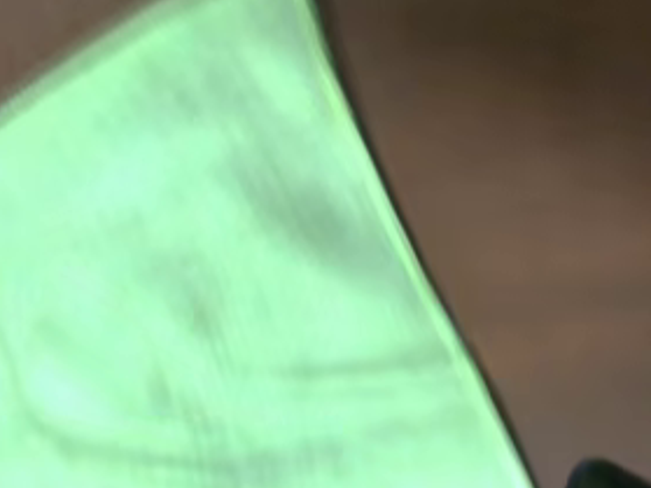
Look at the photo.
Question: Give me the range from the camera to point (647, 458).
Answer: 0.236 m

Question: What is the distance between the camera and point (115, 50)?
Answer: 0.274 m

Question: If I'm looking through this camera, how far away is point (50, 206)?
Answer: 0.271 m

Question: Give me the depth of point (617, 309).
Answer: 0.242 m

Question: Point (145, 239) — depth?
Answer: 0.264 m

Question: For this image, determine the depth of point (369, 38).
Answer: 0.261 m

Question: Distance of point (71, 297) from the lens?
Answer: 0.266 m

